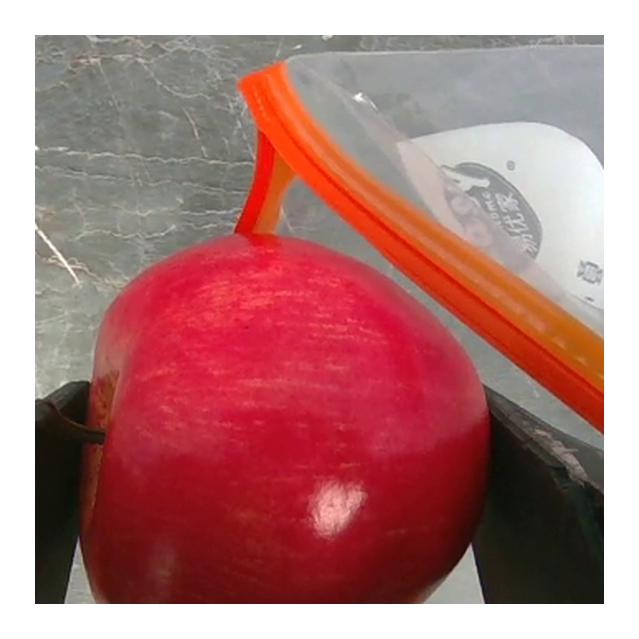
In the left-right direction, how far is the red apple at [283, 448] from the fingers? Right: 0.002 metres
